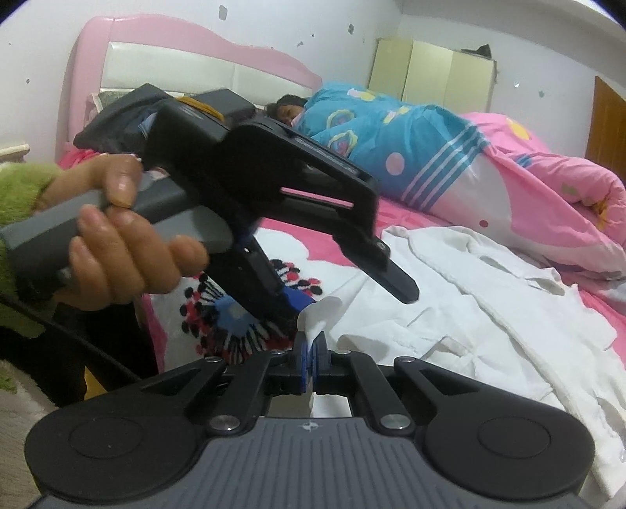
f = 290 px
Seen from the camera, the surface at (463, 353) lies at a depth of 178 mm.
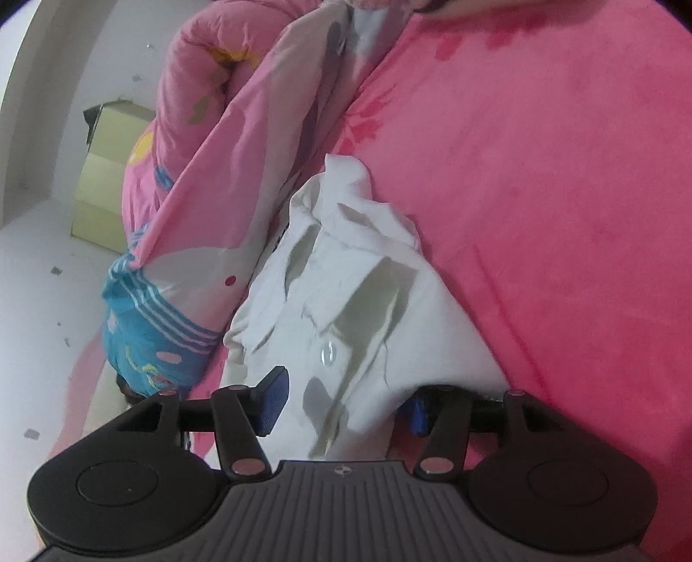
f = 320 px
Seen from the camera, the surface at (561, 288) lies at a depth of 93 mm.
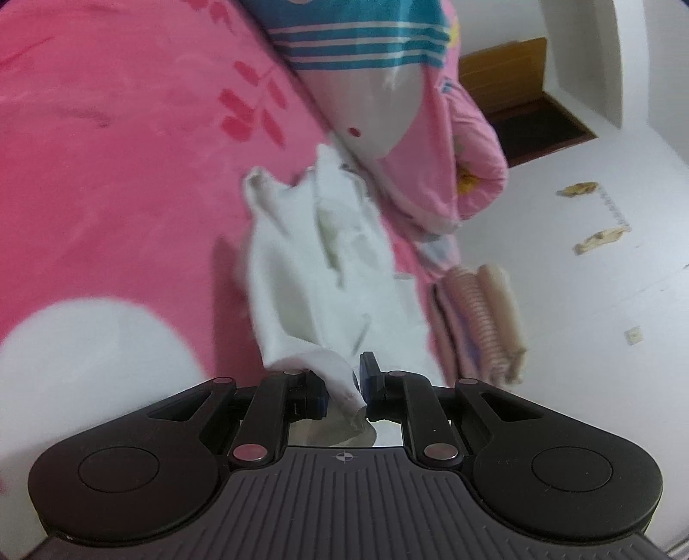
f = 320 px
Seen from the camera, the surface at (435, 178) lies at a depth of 549 mm.
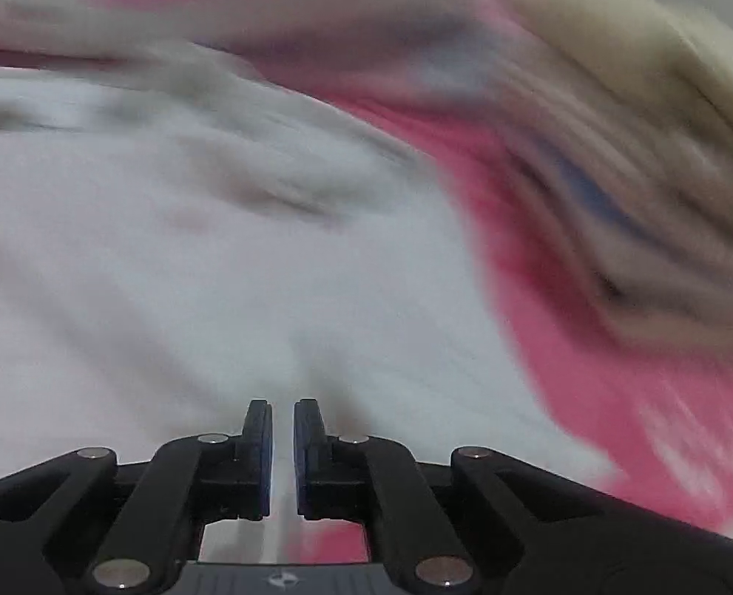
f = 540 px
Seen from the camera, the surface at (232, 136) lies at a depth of 332 mm.
